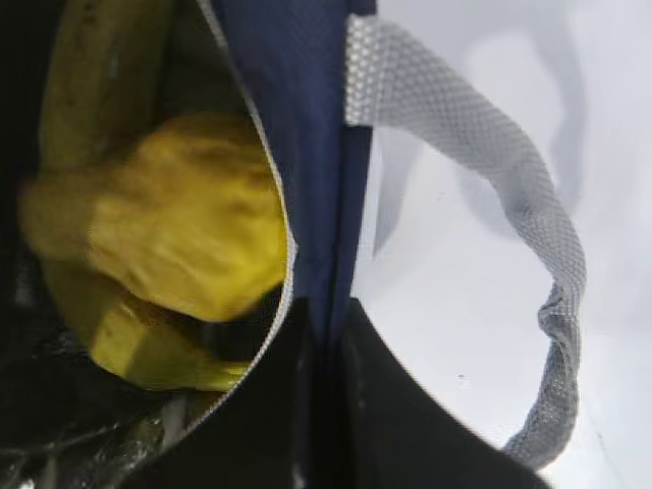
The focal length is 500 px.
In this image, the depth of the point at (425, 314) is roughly 261 mm.
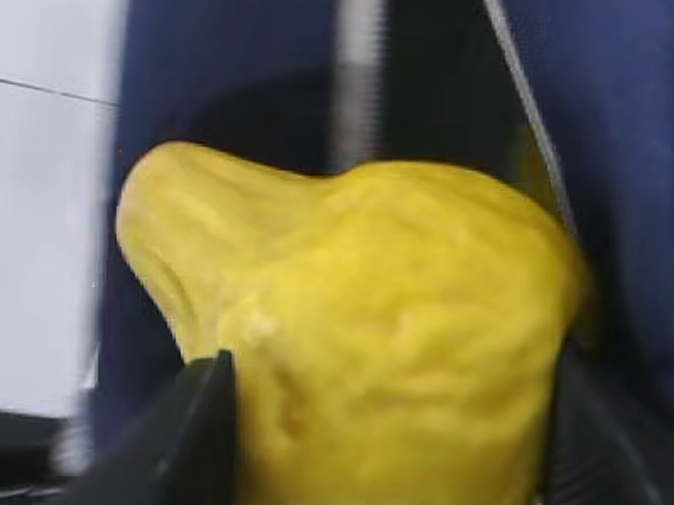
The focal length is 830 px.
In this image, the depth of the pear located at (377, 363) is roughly 102 mm.
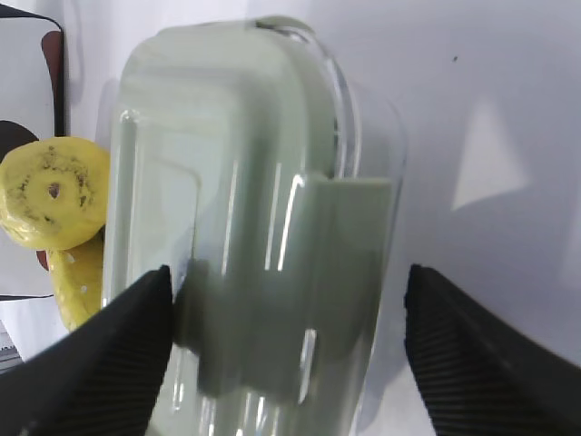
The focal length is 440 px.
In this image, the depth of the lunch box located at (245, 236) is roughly 103 mm.
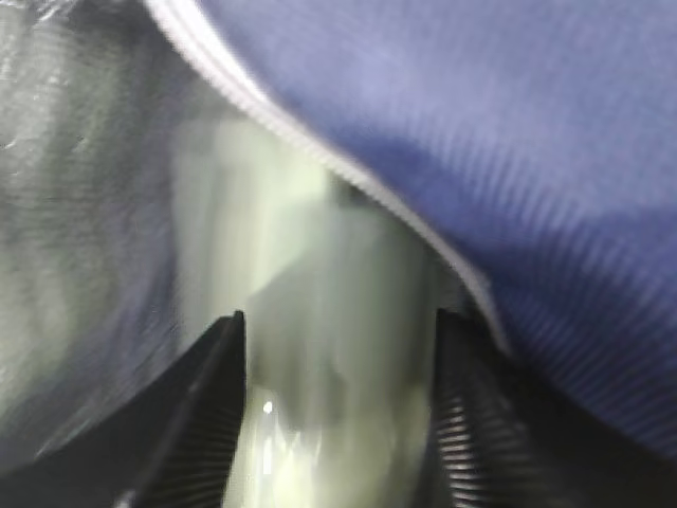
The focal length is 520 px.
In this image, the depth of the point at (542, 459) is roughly 65 mm.
